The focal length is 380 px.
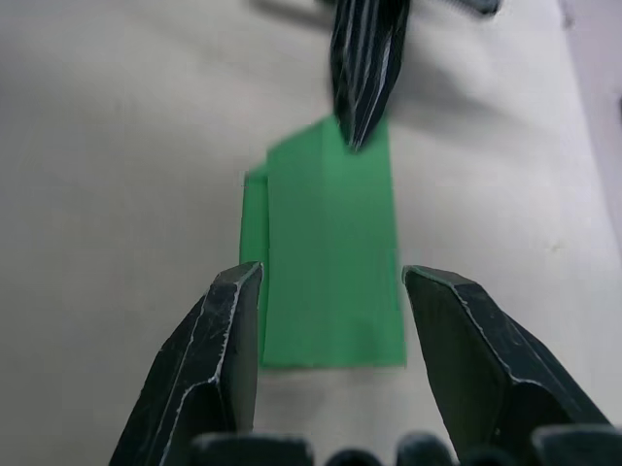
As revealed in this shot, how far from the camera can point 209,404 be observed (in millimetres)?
59

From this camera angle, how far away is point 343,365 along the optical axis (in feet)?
0.467

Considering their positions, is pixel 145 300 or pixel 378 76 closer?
pixel 145 300

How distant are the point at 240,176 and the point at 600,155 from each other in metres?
0.279

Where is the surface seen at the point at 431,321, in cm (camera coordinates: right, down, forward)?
(2.7, 2.0, 8.5)

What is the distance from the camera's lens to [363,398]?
140 mm

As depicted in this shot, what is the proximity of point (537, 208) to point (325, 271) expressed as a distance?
0.153 m

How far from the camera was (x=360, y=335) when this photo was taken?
0.149 metres

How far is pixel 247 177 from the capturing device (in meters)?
0.152

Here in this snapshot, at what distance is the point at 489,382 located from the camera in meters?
0.062

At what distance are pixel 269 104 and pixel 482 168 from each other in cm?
12.6

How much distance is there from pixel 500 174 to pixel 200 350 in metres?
0.209

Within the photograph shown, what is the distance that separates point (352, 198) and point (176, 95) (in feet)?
0.274

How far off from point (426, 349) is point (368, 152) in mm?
112

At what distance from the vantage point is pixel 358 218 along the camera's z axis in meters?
0.165

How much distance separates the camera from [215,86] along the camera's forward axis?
0.519ft

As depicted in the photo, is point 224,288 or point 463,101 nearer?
point 224,288

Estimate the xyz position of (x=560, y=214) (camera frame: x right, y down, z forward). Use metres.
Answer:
(0.156, -0.010, 0.235)

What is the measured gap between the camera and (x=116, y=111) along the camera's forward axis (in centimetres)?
13.7

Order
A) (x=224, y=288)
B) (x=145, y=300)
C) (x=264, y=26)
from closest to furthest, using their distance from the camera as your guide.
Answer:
(x=224, y=288), (x=145, y=300), (x=264, y=26)

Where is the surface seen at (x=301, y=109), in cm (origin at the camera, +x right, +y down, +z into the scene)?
(-0.4, -5.5, 17.3)

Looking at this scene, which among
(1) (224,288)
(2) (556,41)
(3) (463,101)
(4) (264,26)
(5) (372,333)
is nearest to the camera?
(1) (224,288)

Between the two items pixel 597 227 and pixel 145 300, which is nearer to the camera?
pixel 145 300
